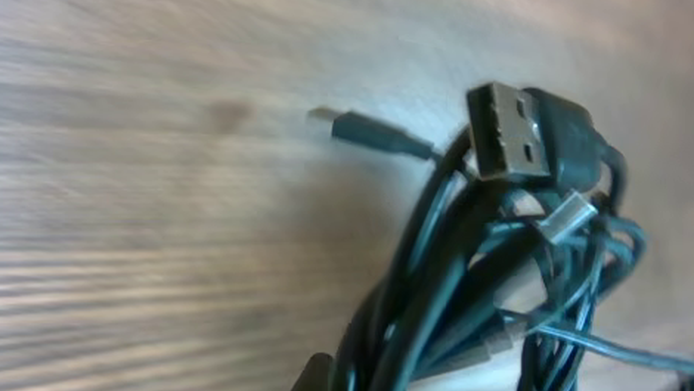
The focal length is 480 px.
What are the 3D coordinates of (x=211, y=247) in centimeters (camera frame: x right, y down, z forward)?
(-5.7, 2.2, 20.3)

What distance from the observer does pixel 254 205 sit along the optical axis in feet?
0.690

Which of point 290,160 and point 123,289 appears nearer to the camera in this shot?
point 123,289

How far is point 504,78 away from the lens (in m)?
0.276

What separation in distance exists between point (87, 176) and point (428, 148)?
0.526 feet

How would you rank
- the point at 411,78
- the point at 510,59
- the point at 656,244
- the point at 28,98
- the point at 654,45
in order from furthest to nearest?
the point at 656,244, the point at 654,45, the point at 510,59, the point at 411,78, the point at 28,98

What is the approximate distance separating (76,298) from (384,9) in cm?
18.1

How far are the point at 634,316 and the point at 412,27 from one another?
1.070 ft

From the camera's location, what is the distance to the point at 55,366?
0.179 m

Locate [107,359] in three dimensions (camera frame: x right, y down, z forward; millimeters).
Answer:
(-95, 65, 188)

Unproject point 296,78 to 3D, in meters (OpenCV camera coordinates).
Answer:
(-0.022, -0.051, 0.211)

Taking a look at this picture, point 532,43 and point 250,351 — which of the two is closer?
point 250,351

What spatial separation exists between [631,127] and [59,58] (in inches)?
14.12

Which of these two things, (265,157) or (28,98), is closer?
(28,98)

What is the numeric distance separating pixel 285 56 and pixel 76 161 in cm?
9.2

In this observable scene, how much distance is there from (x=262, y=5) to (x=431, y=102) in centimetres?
10.0

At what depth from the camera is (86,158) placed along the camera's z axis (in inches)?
6.88

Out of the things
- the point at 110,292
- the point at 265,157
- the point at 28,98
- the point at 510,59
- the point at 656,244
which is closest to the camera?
the point at 28,98

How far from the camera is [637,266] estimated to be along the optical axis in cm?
38.7

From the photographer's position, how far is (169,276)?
0.643 feet

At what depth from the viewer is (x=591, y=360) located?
0.376 meters

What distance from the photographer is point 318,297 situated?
9.23 inches

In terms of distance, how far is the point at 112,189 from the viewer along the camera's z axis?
181 mm
